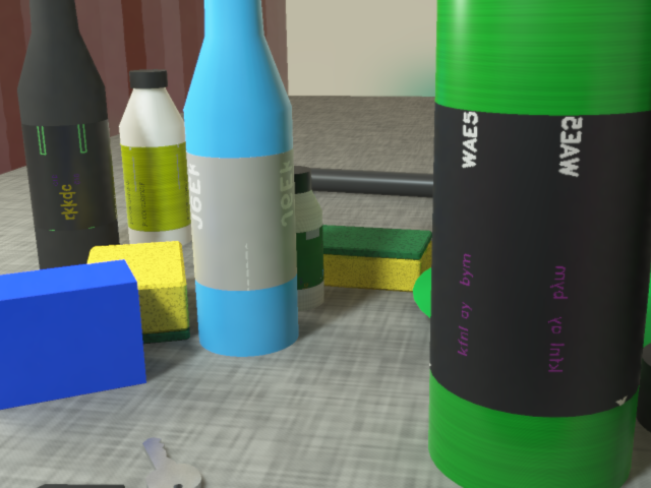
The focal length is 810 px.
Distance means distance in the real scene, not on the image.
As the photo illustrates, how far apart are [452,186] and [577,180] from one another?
0.047m

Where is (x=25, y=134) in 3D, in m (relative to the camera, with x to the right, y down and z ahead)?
(-0.211, -0.077, 0.572)

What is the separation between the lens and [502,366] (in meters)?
0.308

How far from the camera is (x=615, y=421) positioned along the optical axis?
0.317 metres

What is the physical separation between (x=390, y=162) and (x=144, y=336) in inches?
23.51

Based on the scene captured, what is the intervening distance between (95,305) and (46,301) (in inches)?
0.93

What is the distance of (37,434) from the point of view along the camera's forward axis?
0.384m

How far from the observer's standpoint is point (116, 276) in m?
0.426

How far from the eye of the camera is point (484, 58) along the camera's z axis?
0.928 ft

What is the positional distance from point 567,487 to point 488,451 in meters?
0.033

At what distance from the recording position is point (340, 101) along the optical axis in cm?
168.6

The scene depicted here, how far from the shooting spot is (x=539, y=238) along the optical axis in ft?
0.949

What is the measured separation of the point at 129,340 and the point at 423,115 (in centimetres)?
110.0

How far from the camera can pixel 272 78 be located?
437 mm

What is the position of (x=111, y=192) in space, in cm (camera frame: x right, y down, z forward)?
(-15.8, -3.8, 60.0)

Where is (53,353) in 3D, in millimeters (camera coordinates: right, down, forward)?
(-137, 55, 410)

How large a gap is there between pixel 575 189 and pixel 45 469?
0.251 metres

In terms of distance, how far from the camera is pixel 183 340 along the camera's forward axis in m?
0.488
